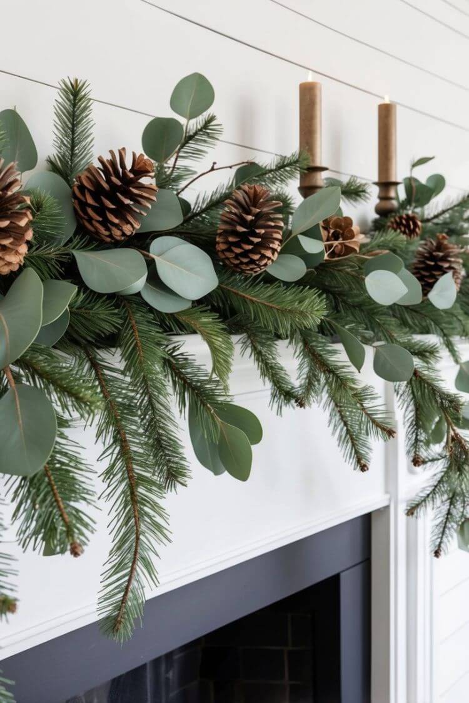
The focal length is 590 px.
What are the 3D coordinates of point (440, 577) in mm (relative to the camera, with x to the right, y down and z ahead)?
(405, 444, 1162)

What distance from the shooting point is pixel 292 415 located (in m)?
0.88

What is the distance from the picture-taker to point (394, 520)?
1.06 metres

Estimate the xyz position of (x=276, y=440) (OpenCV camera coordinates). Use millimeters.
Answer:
(60, 129, 853)

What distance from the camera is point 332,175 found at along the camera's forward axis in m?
1.04

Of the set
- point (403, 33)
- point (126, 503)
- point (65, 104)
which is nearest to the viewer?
point (126, 503)

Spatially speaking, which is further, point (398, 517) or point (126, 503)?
point (398, 517)

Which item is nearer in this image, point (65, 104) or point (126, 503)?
point (126, 503)

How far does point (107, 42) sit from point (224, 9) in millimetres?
220

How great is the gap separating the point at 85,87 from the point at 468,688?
1.33 m

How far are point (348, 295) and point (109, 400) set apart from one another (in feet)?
1.35

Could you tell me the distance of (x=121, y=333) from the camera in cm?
54

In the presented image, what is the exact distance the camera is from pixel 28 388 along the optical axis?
38 cm

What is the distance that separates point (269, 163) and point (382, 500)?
23.8 inches

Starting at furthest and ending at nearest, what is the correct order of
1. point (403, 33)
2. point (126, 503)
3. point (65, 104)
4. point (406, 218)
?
point (403, 33) → point (406, 218) → point (65, 104) → point (126, 503)

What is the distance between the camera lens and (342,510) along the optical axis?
0.97m

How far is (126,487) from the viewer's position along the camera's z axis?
0.47 meters

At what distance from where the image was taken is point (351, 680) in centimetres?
105

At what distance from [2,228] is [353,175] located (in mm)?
795

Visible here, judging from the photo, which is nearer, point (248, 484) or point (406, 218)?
point (248, 484)

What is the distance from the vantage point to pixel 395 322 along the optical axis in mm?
796

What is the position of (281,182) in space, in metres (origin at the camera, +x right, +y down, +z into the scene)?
(0.06, -0.22, 0.78)

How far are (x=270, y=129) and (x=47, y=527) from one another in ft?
2.45
